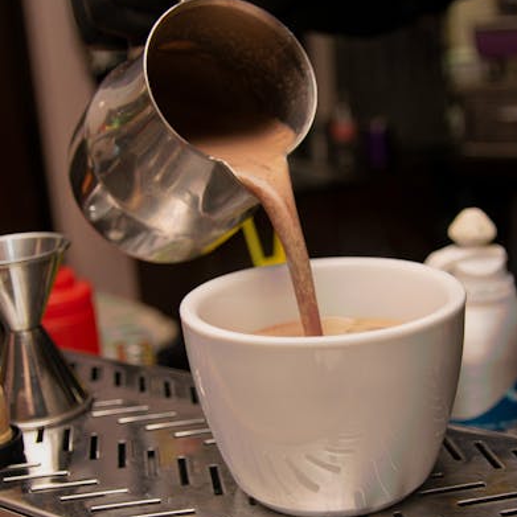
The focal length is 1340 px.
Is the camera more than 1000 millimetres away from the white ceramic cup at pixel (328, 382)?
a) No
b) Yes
a
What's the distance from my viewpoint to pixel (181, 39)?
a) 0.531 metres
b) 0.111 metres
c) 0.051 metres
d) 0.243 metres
a
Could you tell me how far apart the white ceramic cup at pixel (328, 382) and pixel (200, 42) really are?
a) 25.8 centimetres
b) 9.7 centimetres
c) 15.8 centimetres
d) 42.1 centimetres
c
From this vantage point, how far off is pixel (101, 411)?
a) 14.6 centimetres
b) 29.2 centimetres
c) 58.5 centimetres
c
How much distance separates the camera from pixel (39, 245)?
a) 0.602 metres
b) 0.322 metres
a
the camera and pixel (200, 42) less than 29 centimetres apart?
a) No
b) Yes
a
